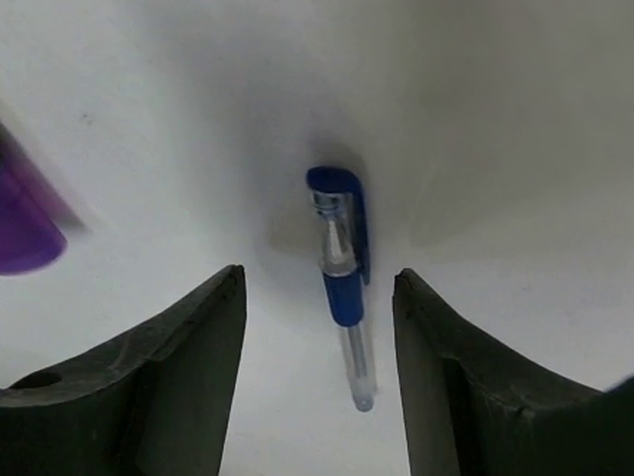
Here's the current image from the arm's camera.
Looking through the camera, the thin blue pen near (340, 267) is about 6in away.
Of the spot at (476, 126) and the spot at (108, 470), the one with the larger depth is the spot at (476, 126).
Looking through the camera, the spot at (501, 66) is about 4in away.
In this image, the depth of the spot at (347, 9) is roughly 4in.
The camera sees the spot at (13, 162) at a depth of 5in.
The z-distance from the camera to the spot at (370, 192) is 5in.
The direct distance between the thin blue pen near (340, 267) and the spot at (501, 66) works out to 3in.
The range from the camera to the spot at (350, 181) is 5in.
